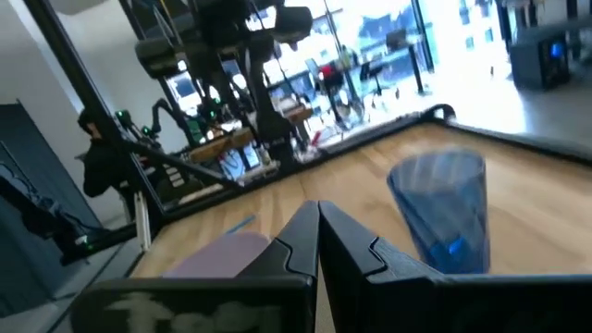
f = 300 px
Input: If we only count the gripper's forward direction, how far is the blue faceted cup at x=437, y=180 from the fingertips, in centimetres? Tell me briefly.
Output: 18.7 cm from the fingertips.
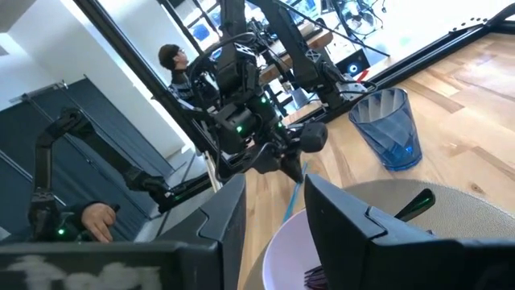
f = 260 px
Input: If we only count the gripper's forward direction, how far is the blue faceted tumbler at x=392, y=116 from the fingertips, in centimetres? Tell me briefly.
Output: 26.2 cm from the fingertips.
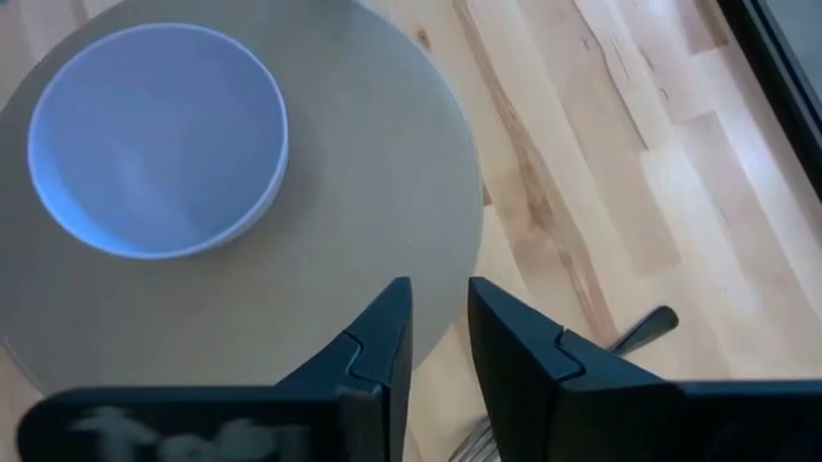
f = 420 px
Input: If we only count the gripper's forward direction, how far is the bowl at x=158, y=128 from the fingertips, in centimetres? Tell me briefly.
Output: 21.5 cm from the fingertips.
